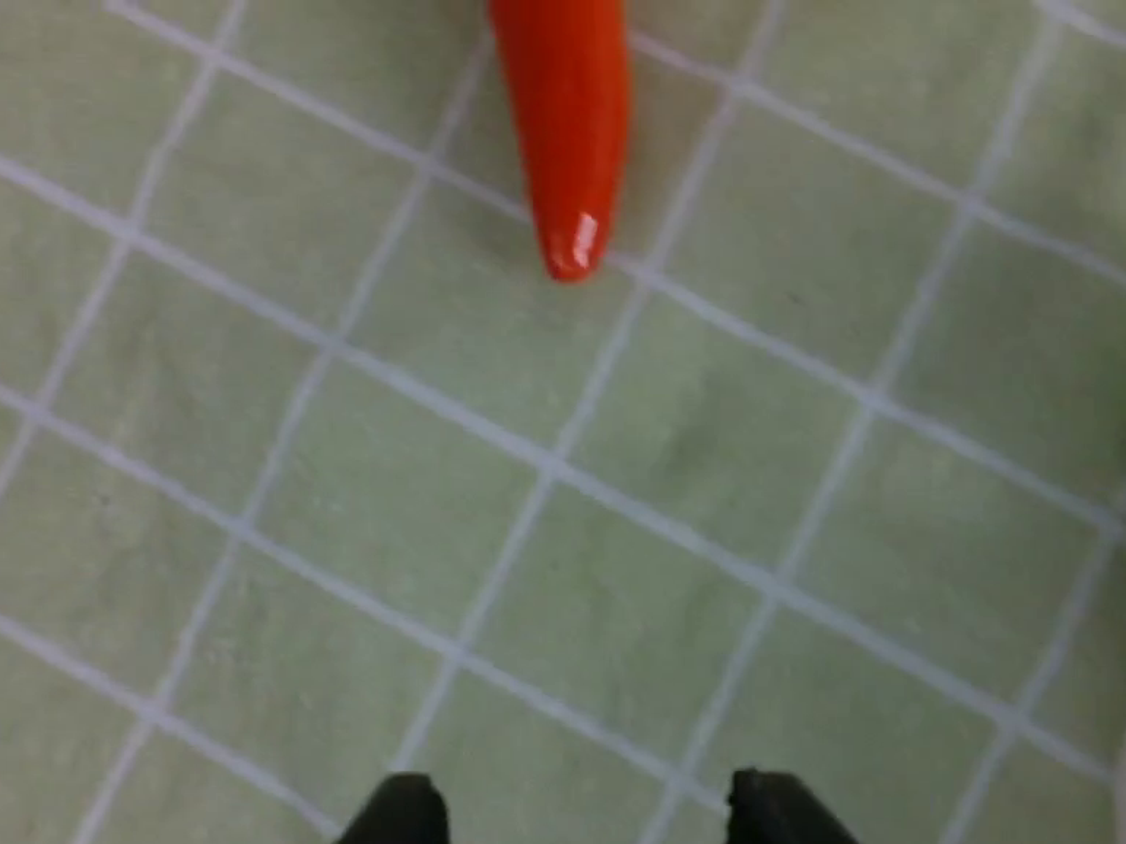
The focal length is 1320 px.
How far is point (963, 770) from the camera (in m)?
0.242
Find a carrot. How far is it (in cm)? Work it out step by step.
Pixel: (579, 143)
Edge pixels: (519, 143), (628, 124)
Apparent size = √((628 − 519)² + (143 − 124)²) = 111 px
Actual size ≈ 2.0 cm
Depth = focal length × actual size ÷ apparent size = 1320 × 2.0 ÷ 111 = 23.8 cm
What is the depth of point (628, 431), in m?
0.250
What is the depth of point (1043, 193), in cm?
24.7
